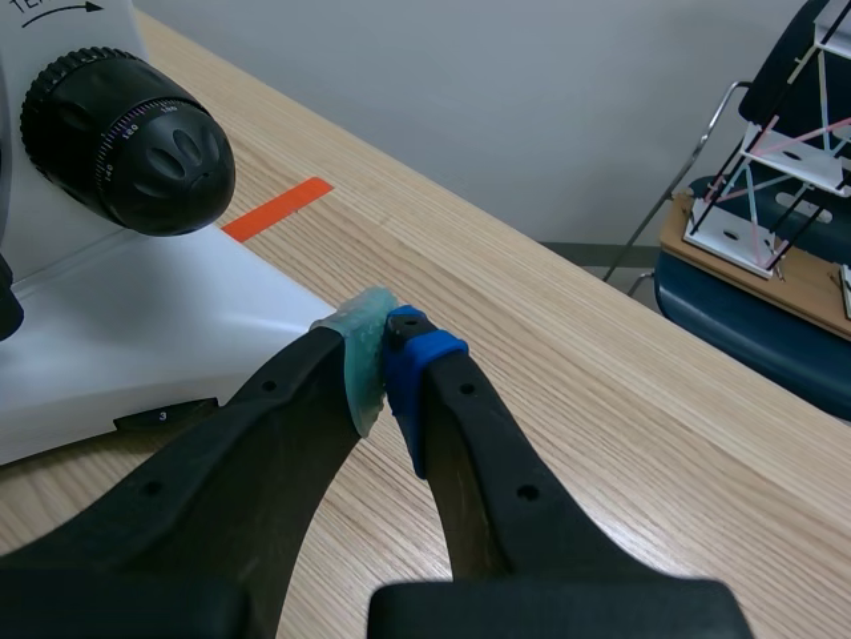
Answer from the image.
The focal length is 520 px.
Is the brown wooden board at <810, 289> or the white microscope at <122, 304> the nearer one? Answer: The white microscope.
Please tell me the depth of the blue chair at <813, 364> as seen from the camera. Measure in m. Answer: 0.755m.
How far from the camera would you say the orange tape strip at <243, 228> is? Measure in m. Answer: 0.345m.
